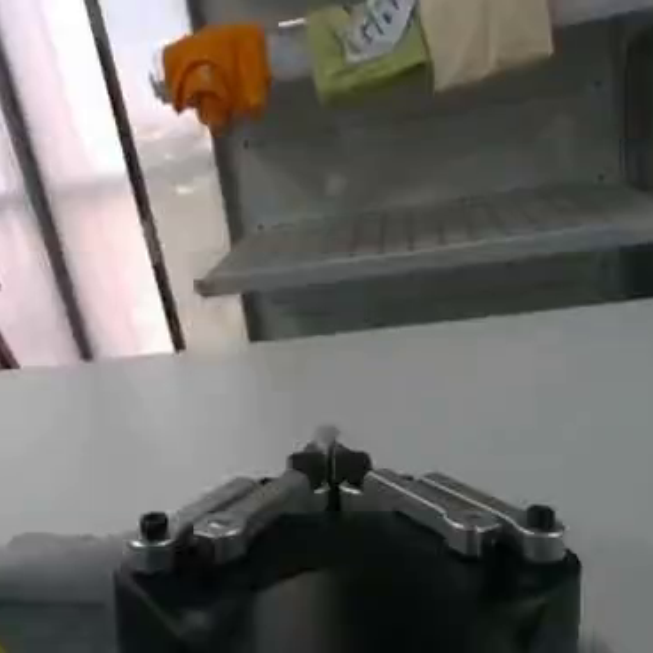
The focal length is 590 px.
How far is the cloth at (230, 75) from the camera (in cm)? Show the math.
Physical span ≈ 18.3 cm
Edge pixels: (167, 85), (269, 70)
Span in the image = √((269 − 167)² + (85 − 70)²) = 103 px
Distance = focal length × physical span / span in the image = 590 × 18.3 / 103 = 104.8 cm
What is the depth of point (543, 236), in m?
1.016
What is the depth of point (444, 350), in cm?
48.7
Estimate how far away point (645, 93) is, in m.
1.201
